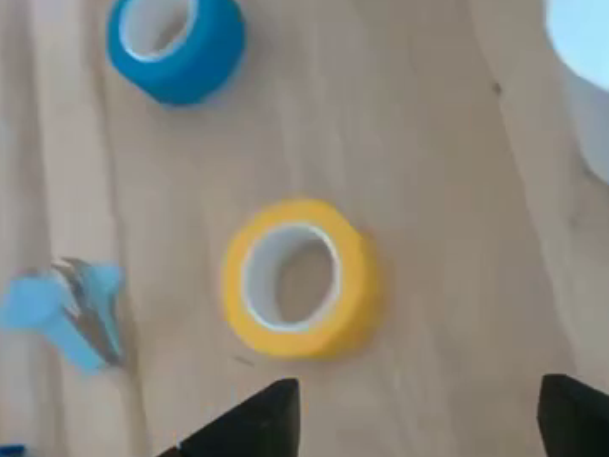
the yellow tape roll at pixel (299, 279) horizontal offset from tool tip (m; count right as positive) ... -0.039
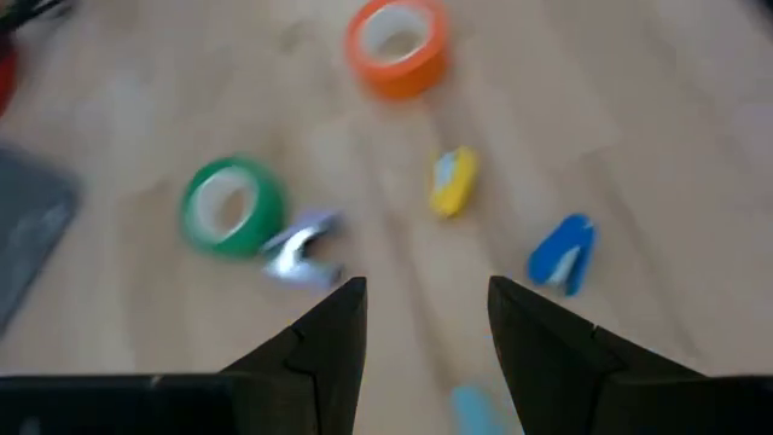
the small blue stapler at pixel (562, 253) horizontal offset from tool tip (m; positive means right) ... +0.072
